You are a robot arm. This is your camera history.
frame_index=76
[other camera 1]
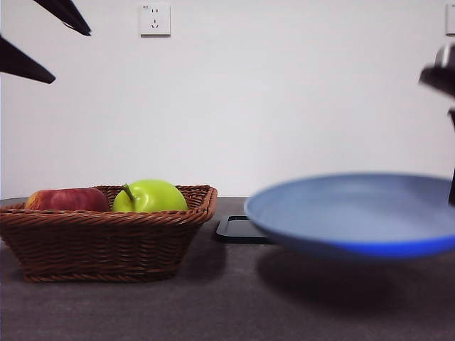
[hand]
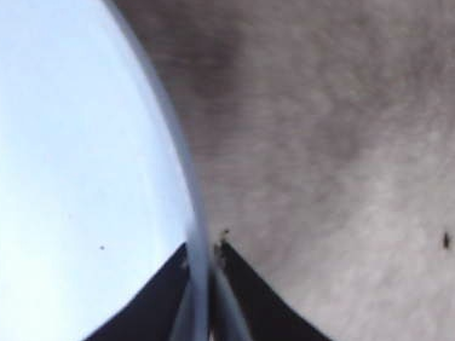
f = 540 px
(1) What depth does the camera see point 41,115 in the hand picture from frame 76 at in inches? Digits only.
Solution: 6.4
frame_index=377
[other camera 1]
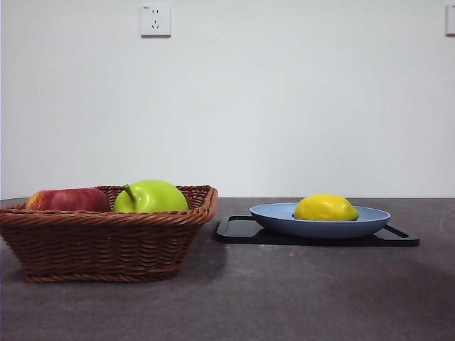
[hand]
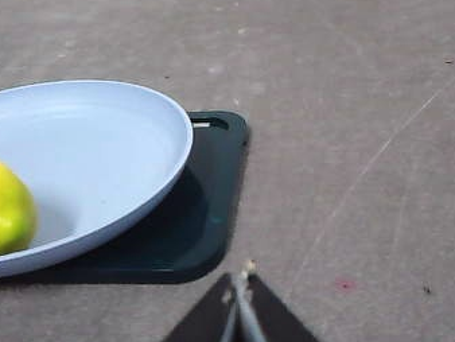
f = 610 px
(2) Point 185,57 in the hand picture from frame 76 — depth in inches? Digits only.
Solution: 7.7
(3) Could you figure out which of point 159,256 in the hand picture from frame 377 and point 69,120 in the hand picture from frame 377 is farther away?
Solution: point 69,120 in the hand picture from frame 377
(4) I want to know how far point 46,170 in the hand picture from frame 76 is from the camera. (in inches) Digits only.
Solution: 6.7
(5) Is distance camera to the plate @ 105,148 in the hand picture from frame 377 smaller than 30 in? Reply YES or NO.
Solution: YES
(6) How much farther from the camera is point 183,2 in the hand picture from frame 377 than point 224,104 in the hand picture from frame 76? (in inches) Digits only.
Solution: 18.0
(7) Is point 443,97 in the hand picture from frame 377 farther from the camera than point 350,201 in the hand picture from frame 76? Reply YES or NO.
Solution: YES
